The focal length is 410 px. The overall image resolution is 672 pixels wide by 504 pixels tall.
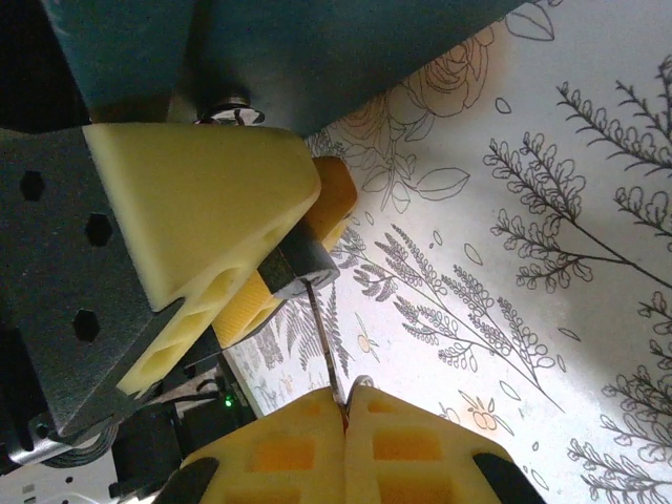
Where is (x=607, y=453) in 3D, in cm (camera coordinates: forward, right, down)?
(8.6, 5.7, 4.3)

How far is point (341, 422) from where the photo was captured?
7.3 centimetres

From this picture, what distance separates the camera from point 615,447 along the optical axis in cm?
8.4

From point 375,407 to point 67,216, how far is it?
2.51 inches

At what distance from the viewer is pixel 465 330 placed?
0.116 m

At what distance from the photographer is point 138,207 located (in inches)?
2.41

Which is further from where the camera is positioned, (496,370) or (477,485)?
(496,370)

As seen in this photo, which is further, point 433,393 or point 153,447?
point 153,447

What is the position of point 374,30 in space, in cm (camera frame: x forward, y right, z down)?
(7.9, 0.7, -4.3)

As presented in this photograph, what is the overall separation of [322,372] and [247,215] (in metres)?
0.170

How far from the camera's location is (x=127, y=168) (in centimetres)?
6.1

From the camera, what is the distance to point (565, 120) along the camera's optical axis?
3.03 inches

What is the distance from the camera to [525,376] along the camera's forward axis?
0.330 feet

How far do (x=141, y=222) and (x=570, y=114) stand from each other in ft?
0.253

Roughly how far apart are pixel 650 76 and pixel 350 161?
0.095 metres

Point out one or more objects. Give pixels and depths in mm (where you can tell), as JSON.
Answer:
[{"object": "tiny black-bodied padlock", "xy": [299, 265], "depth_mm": 96}, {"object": "thin brownish-metal key", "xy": [323, 341]}]

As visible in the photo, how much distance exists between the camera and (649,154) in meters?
0.066

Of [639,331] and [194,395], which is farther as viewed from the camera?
[194,395]
